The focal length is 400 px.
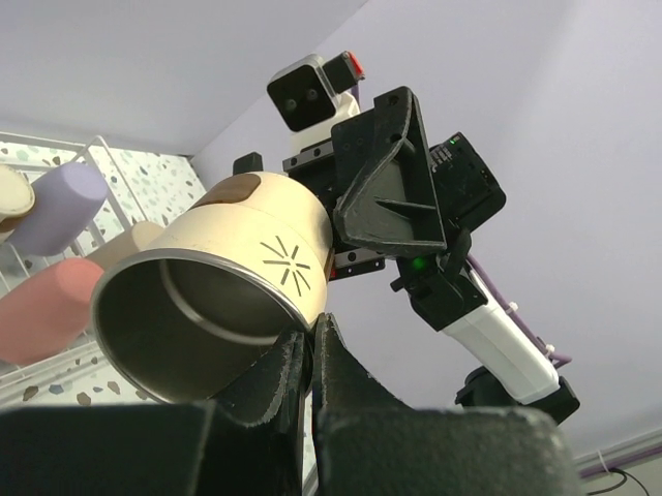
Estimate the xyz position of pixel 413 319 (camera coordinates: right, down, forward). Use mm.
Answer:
(167, 152, 894)

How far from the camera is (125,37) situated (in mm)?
579

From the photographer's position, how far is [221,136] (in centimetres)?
99.1

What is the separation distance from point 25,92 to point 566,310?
38.53 inches

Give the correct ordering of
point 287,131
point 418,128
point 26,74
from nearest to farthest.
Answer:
1. point 418,128
2. point 26,74
3. point 287,131

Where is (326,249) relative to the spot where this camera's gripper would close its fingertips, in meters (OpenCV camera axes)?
(0.003, -0.025, 0.021)

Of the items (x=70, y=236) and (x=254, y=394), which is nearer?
(x=254, y=394)

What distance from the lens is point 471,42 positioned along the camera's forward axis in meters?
0.787

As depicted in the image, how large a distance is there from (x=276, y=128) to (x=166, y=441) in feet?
3.187

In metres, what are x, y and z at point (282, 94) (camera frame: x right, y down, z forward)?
(-0.039, -0.113, 0.288)

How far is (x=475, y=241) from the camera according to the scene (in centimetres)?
82.1

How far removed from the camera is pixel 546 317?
0.799 metres

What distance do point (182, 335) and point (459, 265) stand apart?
251 mm

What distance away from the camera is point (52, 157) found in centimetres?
62.7

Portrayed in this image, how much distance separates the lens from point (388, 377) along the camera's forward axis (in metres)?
0.928

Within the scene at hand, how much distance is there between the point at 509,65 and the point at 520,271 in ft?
1.315

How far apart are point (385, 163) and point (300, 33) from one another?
729 mm

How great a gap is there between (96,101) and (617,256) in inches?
37.62

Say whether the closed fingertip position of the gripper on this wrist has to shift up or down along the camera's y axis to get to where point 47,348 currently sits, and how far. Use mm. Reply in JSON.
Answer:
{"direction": "down", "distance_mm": 71}

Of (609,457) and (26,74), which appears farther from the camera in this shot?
(609,457)

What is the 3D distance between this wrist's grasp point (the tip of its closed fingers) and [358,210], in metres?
0.054

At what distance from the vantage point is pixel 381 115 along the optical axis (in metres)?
0.237

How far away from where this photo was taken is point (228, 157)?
0.993 m

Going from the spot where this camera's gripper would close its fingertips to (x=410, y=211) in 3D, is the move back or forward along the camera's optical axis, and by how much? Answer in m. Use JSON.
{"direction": "forward", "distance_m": 0.069}

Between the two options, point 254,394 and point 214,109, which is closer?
point 254,394

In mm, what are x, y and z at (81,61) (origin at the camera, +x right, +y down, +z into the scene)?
(-368, -273, 572)

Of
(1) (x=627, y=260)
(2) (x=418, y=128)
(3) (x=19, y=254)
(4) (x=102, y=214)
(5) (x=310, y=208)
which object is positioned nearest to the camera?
(5) (x=310, y=208)
